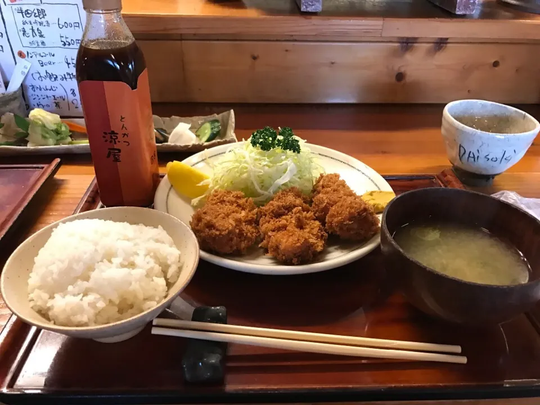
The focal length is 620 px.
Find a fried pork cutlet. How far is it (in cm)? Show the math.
Position in the image: (226, 223)
Opposite edges: (193, 231), (256, 215)
Size in the image = √((256 − 193)² + (231 − 215)²) = 65 px
Real size ≈ 5.7 cm
Distance from the camera = focal length × real size ÷ size in the image = 620 × 5.7 ÷ 65 = 54.4 cm
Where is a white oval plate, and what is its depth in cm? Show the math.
Position in the image: (257, 255)
Opposite edges: (154, 207), (380, 216)
Size in the image = √((380 − 154)² + (216 − 207)²) = 226 px
Real size ≈ 21.6 cm
Distance from the camera = focal length × real size ÷ size in the image = 620 × 21.6 ÷ 226 = 59.3 cm
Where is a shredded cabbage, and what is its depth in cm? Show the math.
Position in the image: (262, 172)
Opposite edges: (201, 183), (321, 166)
Size in the image = √((321 − 201)² + (183 − 166)²) = 121 px
Real size ≈ 12.3 cm
Distance from the camera = focal length × real size ÷ size in the image = 620 × 12.3 ÷ 121 = 63.0 cm
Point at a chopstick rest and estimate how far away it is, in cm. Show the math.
Position in the image: (205, 350)
Opposite edges: (200, 382), (212, 306)
Size in the image = √((212 − 200)² + (382 − 306)²) = 77 px
Real size ≈ 5.5 cm
Distance from the camera = focal length × real size ÷ size in the image = 620 × 5.5 ÷ 77 = 44.3 cm
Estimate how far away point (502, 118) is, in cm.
70.1
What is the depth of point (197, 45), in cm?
85.6
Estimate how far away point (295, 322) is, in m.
0.50
